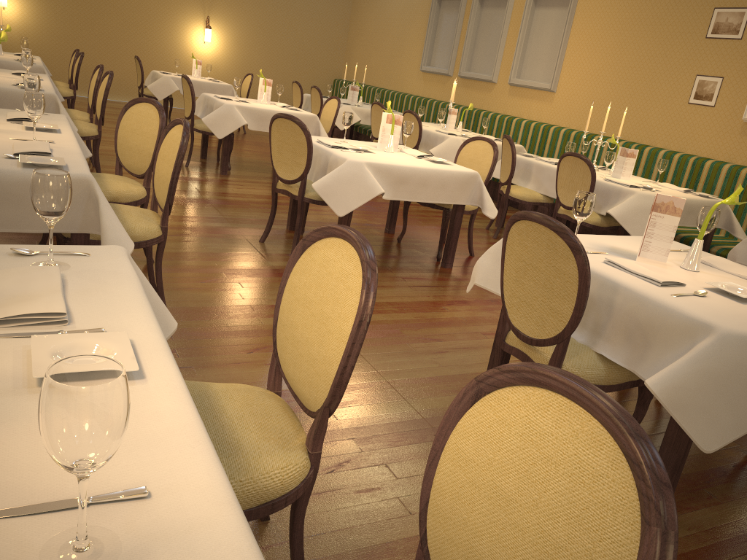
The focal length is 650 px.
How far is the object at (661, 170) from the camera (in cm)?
588.9
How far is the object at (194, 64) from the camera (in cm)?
1015.0
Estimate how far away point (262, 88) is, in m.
7.279
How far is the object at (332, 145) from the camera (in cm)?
468.7
